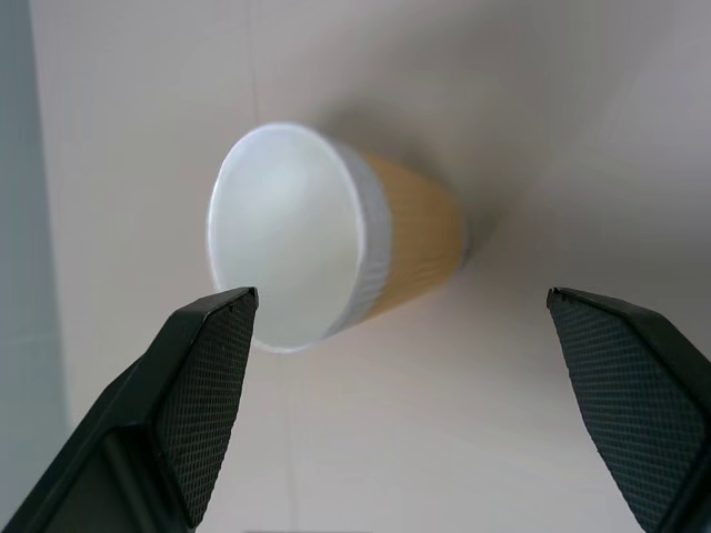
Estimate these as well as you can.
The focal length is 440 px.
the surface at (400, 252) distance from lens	14.0 cm.
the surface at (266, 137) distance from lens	15.2 cm.
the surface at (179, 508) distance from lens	6.5 cm.
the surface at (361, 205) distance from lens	12.0 cm.
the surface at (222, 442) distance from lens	7.9 cm.
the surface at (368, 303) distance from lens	14.0 cm.
